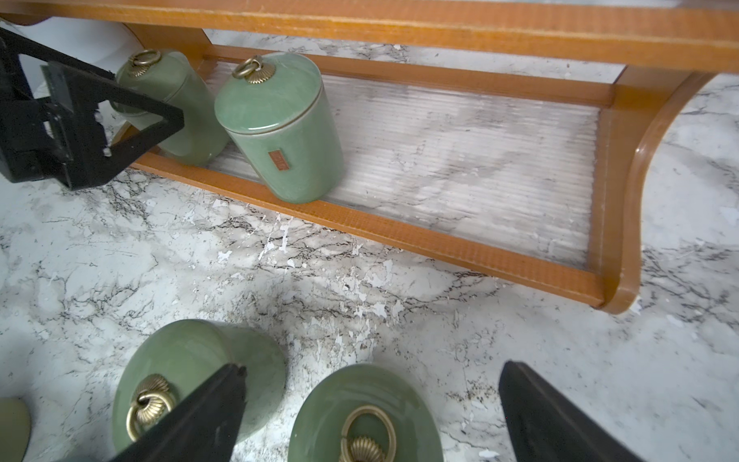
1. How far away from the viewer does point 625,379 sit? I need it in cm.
18.7 cm.
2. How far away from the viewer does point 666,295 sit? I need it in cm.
20.1 cm.
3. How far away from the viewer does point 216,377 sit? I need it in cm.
8.9 cm.
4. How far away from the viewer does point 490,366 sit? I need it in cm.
20.2 cm.
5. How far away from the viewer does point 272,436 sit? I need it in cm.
20.8 cm.
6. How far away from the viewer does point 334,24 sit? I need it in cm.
12.1 cm.
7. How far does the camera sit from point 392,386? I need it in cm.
14.4 cm.
